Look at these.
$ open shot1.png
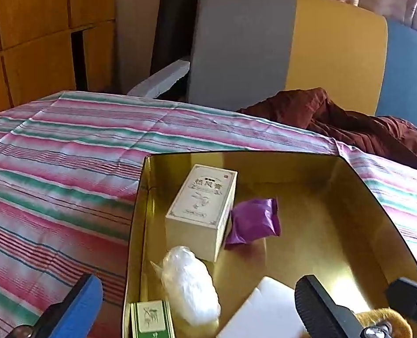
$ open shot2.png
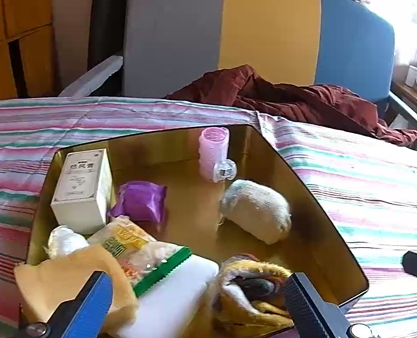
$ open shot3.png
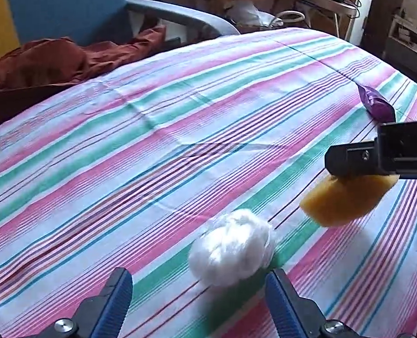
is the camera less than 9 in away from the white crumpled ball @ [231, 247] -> yep
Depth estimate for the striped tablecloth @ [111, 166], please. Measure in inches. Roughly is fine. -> 9
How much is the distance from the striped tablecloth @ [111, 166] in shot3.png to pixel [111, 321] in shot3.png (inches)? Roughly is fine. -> 7
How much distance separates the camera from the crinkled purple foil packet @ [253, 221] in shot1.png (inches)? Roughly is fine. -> 11
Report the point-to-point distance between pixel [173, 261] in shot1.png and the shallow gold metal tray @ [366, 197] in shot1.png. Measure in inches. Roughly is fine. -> 10
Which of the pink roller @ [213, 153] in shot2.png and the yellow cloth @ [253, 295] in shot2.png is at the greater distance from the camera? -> pink roller
